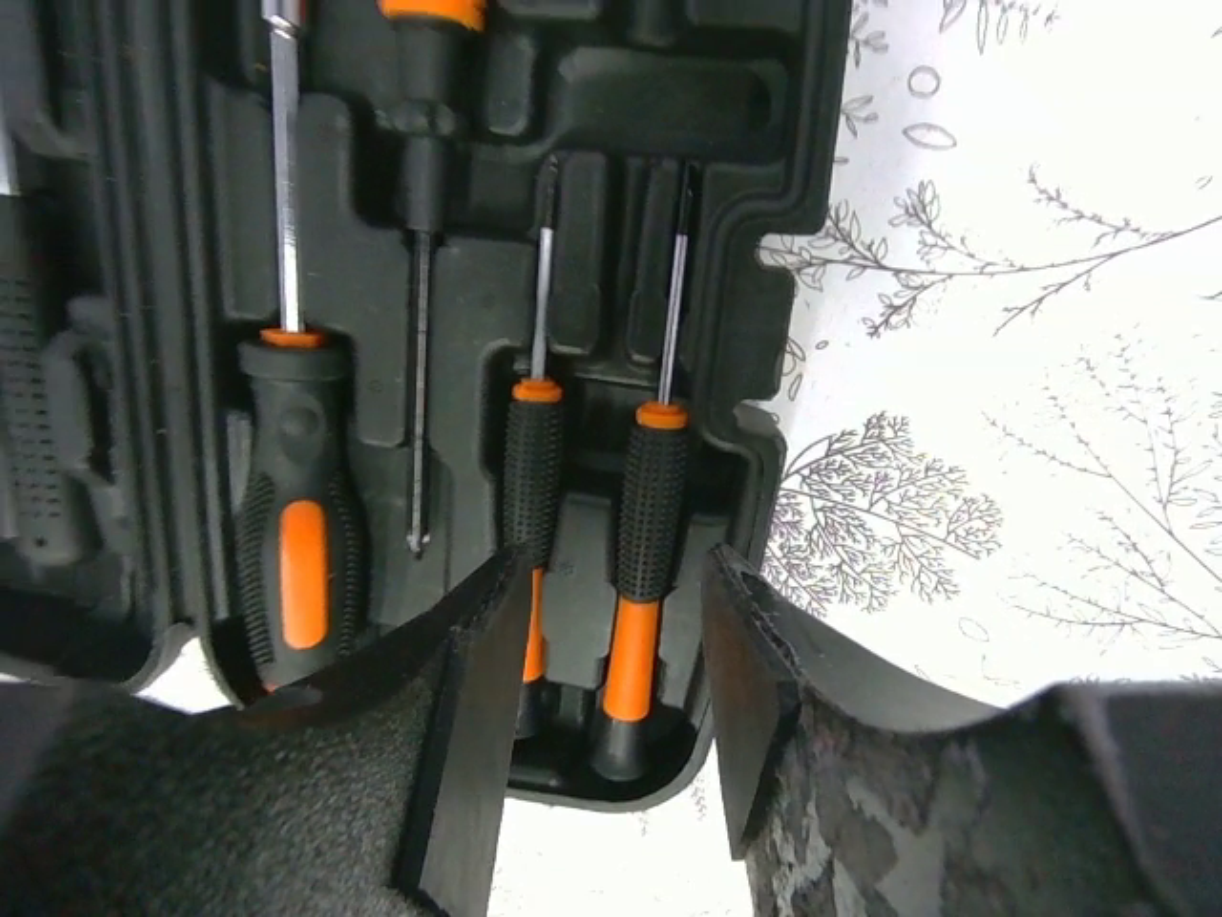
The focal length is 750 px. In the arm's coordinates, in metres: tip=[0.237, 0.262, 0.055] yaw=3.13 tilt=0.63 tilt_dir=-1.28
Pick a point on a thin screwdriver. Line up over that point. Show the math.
Thin screwdriver: at (655, 472)
Going straight down, the gripper lands at: (640, 516)
Offset right in the image ≈ 0.004 m
Offset up in the image ≈ 0.011 m
Image right, in the arm's axes = (cos(yaw), sin(yaw)) = (cos(3.13), sin(3.13)) = (-1.000, 0.012)
Image up, in the arm's axes = (-sin(yaw), cos(yaw)) = (-0.012, -1.000)
Move = offset right * image right + offset up * image up = 0.004 * (-1.000, 0.012) + 0.011 * (-0.012, -1.000) = (-0.004, -0.011) m
New position = tip + move = (0.237, 0.262) + (-0.004, -0.011) = (0.233, 0.251) m
Length of the move = sqrt((-0.004)^2 + (-0.011)^2) = 0.012 m
Lined up to begin with (within 0.02 m)? 0.012 < 0.02, so yes
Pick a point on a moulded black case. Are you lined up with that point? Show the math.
Moulded black case: at (149, 142)
Going straight down, the gripper lands at: (640, 516)
Offset right in the image ≈ -0.114 m
Offset up in the image ≈ 0.085 m
Image right, in the arm's axes = (cos(yaw), sin(yaw)) = (cos(3.13), sin(3.13)) = (-1.000, 0.012)
Image up, in the arm's axes = (-sin(yaw), cos(yaw)) = (-0.012, -1.000)
Move = offset right * image right + offset up * image up = -0.114 * (-1.000, 0.012) + 0.085 * (-0.012, -1.000) = (0.113, -0.086) m
New position = tip + move = (0.237, 0.262) + (0.113, -0.086) = (0.350, 0.176) m
Length of the move = sqrt(0.113^2 + (-0.086)^2) = 0.142 m
Lined up (within 0.02 m)? 0.142 >= 0.02, so no
